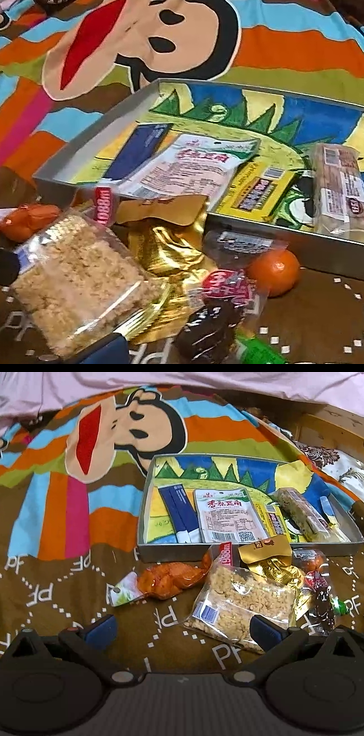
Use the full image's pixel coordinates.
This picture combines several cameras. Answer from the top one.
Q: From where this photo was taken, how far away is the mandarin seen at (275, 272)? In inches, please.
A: About 8.7in from the camera.
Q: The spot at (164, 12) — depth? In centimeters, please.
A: Roughly 59.0cm from the viewpoint.
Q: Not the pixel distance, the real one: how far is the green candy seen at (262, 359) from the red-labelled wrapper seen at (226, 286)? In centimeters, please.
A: Roughly 4.8cm in a straight line.
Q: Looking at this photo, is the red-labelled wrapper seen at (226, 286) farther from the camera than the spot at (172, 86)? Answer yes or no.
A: No
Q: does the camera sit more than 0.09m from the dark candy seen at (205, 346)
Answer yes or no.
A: Yes
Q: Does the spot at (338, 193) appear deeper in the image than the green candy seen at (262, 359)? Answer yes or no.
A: Yes
